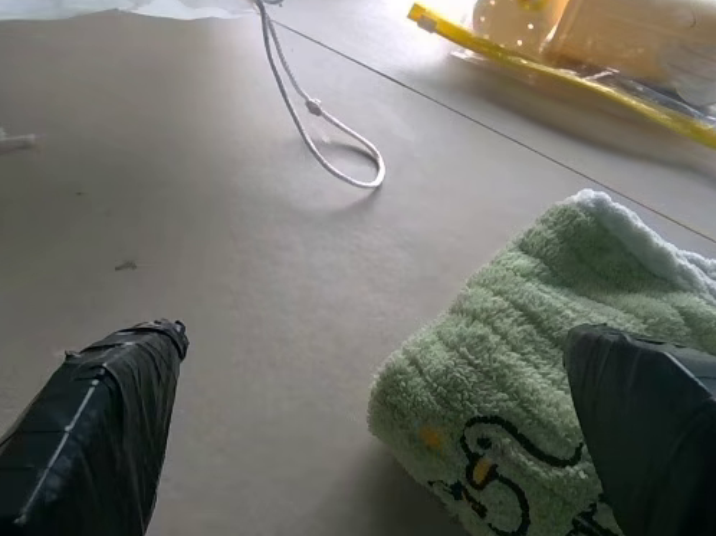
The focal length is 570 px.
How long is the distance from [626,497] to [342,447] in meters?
0.12

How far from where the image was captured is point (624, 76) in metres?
0.37

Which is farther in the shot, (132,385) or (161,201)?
(161,201)

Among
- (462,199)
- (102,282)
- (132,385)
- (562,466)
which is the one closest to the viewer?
(132,385)

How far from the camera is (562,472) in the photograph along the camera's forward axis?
147 millimetres

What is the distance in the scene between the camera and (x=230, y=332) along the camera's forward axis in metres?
0.21

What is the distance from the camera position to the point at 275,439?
186 millimetres

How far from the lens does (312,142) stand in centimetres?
30.6

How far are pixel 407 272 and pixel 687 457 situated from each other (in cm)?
18.5

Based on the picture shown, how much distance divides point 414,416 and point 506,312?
0.04 meters

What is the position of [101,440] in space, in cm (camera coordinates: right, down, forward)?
(-3.0, 2.0, 6.3)

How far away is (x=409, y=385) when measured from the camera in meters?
0.17

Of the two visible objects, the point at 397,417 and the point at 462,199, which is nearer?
the point at 397,417

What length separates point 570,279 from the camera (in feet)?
0.64

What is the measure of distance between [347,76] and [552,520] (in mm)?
286

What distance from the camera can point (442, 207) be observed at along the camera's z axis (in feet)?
0.94

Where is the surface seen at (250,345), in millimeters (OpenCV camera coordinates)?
(-40, 29, 211)

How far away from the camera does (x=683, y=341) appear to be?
178mm

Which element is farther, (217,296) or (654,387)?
(217,296)

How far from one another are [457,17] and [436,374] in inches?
13.85

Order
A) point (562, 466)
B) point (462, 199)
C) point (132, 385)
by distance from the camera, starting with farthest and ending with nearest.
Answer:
point (462, 199)
point (562, 466)
point (132, 385)

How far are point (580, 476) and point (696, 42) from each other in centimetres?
30.9

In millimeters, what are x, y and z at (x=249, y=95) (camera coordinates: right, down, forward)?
(-62, -98, 326)
